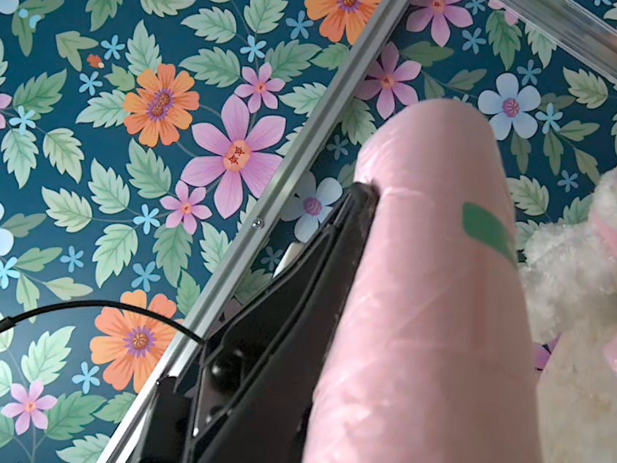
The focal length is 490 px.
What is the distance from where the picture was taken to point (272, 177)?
662 millimetres

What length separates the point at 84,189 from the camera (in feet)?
2.24

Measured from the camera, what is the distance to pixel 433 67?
0.65 meters

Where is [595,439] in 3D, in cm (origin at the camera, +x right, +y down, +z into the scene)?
(24.6, 16.5, 39.2)

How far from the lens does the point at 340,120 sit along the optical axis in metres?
0.65

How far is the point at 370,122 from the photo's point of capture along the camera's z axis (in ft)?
2.12

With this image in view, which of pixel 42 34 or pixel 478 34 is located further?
pixel 42 34

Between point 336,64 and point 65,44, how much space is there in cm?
35.9

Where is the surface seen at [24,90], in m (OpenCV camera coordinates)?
(-0.367, -0.173, 0.694)

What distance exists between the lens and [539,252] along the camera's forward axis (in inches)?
19.11

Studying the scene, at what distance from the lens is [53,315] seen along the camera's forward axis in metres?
0.67

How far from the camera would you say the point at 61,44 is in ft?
2.28

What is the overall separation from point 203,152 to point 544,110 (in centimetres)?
46.1

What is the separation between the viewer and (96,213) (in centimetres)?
67.9

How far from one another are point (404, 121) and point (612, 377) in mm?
412

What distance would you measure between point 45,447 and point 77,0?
0.55 meters

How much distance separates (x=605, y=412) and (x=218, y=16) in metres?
0.62

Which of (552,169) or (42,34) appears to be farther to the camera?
(42,34)

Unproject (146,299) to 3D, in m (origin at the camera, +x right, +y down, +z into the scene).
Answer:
(-0.205, 0.082, 0.668)

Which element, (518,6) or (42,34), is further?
(42,34)

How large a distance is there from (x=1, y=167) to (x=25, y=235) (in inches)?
3.53
